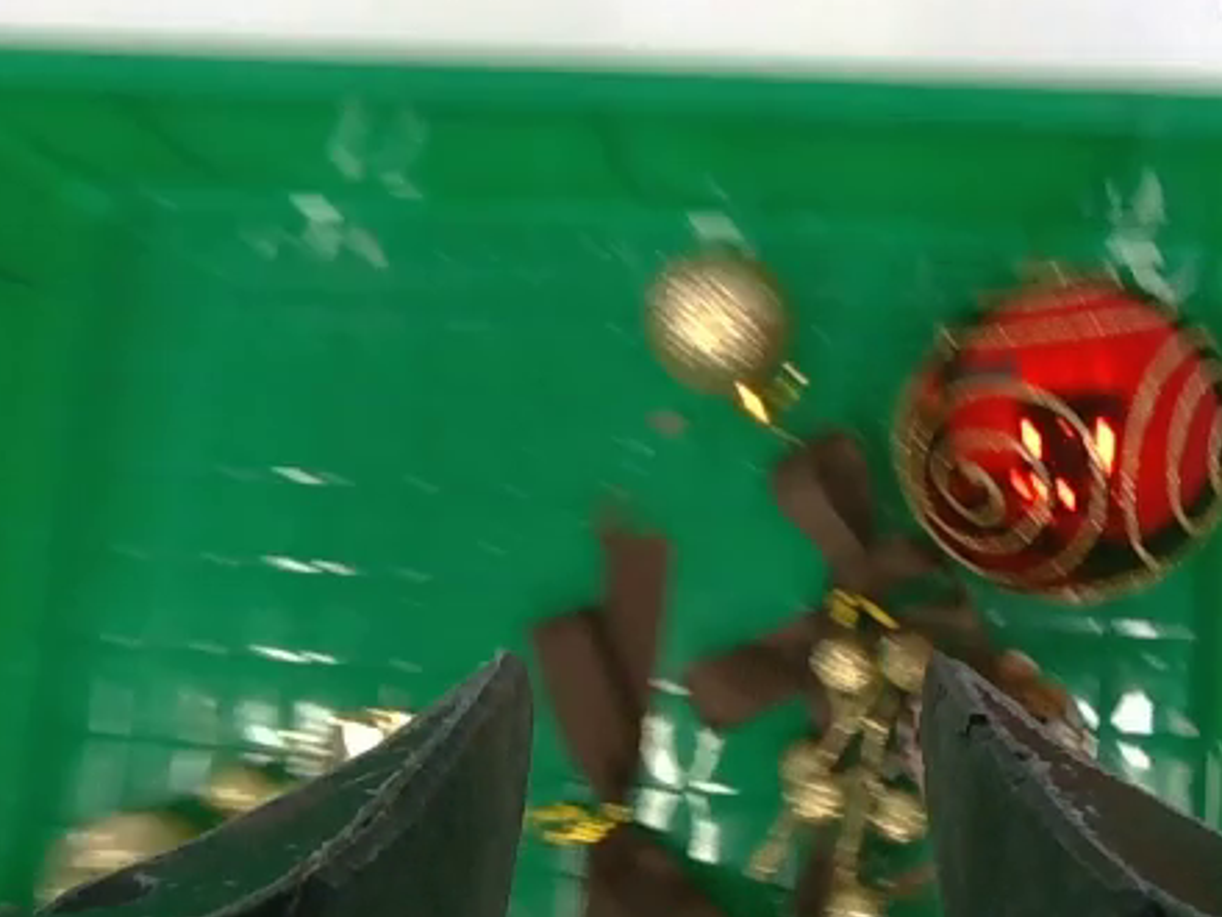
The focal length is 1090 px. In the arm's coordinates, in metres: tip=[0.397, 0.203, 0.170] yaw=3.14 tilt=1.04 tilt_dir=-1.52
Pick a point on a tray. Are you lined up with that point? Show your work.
Tray: at (265, 382)
Spot straight below the gripper: (779, 699)
Offset right in the picture ≈ -0.149 m
Offset up in the picture ≈ 0.090 m
Picture right, in the arm's axes = (cos(yaw), sin(yaw)) = (cos(3.14), sin(3.14)) = (-1.000, 0.002)
Picture up, in the arm's axes = (-sin(yaw), cos(yaw)) = (-0.002, -1.000)
Move = offset right * picture right + offset up * picture up = -0.149 * (-1.000, 0.002) + 0.090 * (-0.002, -1.000) = (0.149, -0.090) m
Target = tip + move = (0.397, 0.203) + (0.149, -0.090) = (0.546, 0.113) m
Distance to move = sqrt(0.149^2 + (-0.090)^2) = 0.174 m
Lined up (within 0.02 m)? 0.174 >= 0.02, so no
